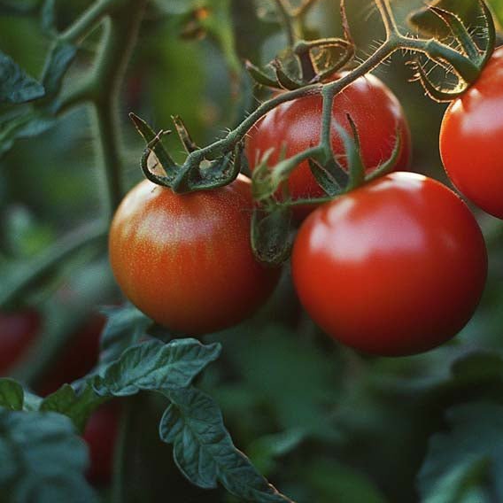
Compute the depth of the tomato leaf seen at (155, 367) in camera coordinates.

0.401 meters

